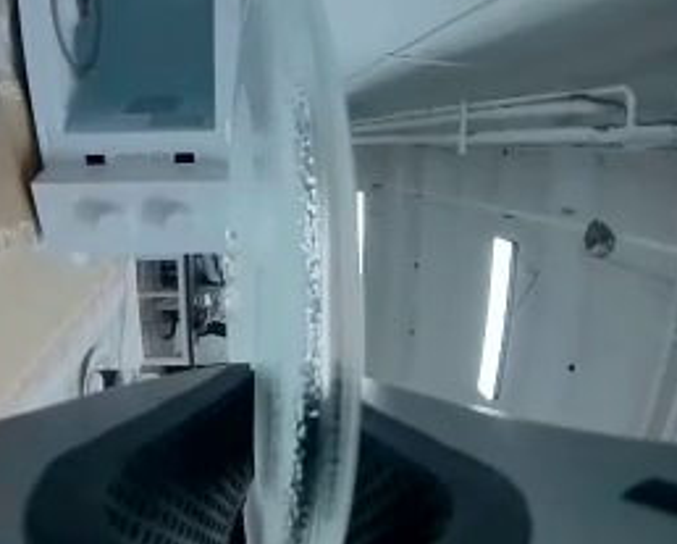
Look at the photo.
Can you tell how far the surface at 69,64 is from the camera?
About 0.35 metres.
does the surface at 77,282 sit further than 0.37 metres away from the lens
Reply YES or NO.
YES.
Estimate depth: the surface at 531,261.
About 3.46 metres.
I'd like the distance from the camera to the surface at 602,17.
About 1.53 metres.
